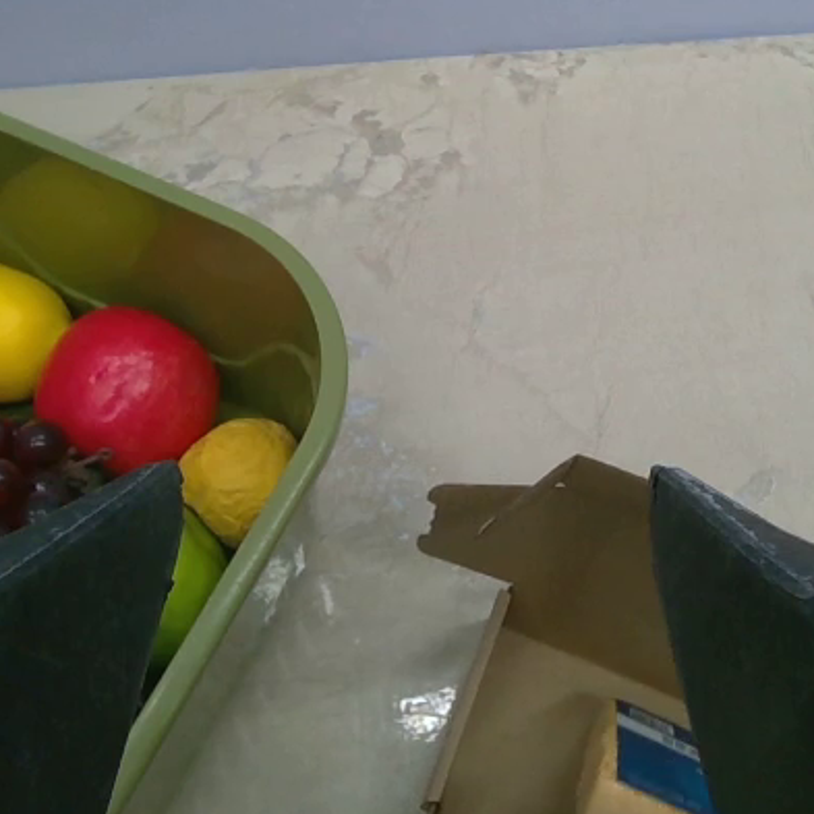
Scanning the camera image from right to left, does the blue label at (659, 761) show up earlier than the gripper?

yes

Does dragging the blue label at (659, 761) rightward take it away from the middle of the image?

yes

